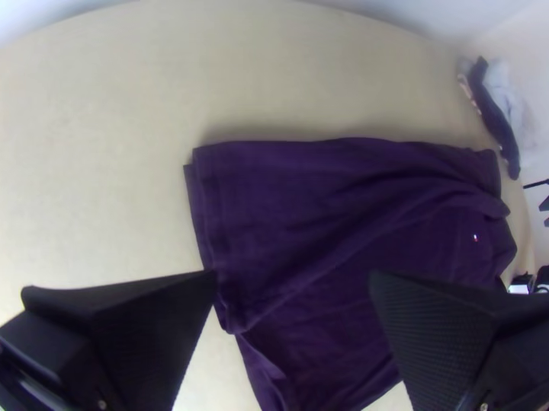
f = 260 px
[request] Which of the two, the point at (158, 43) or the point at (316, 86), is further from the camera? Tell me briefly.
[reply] I think the point at (316, 86).
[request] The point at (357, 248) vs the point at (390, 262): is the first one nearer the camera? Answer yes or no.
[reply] yes
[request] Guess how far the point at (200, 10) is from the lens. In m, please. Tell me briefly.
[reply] About 0.283 metres.
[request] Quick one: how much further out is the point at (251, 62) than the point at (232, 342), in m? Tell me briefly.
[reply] I'd say 0.067 metres.
